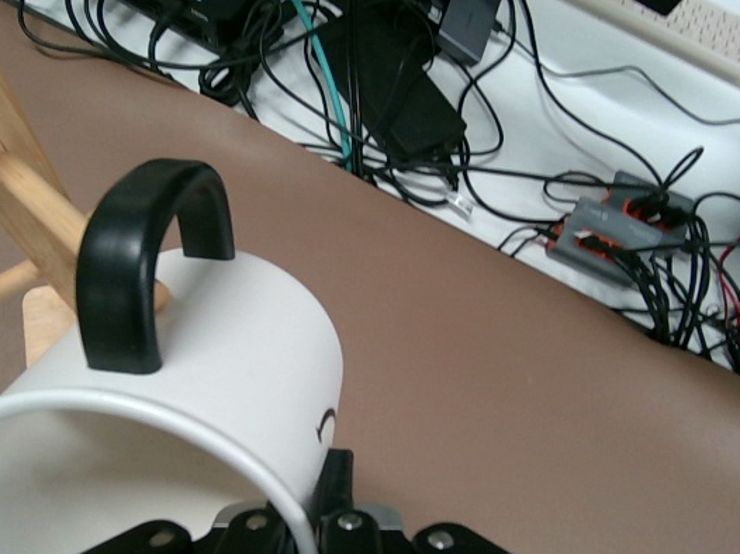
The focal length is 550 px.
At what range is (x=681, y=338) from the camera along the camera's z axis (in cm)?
57.7

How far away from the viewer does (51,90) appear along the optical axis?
1.698 feet

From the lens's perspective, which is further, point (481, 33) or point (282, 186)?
point (481, 33)

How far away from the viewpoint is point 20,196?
154 mm

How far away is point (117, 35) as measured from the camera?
564 millimetres

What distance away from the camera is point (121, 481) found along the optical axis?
170 mm

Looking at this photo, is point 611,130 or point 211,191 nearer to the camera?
point 211,191

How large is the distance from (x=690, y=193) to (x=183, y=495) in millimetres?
694

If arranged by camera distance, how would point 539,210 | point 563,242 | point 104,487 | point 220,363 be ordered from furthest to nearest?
point 539,210
point 563,242
point 104,487
point 220,363

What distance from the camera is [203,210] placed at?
0.14 metres

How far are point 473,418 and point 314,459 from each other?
38.4cm

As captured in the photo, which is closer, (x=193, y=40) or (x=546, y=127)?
(x=193, y=40)

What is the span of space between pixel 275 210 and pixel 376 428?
223mm

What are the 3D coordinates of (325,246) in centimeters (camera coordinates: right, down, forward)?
(-4.2, -2.8, 51.9)

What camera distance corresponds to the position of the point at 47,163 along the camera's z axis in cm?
17.7

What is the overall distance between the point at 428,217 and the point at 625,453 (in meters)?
0.29

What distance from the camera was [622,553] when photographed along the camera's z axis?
0.47 m

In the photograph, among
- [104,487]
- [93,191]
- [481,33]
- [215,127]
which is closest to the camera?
[104,487]

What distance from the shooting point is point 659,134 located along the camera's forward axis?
70.0 centimetres

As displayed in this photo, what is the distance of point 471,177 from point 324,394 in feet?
1.63

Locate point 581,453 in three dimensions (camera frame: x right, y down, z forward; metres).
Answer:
(0.193, 0.162, 0.498)

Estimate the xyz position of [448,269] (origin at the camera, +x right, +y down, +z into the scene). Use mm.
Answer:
(76, -7, 539)

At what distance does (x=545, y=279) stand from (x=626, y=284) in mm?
96
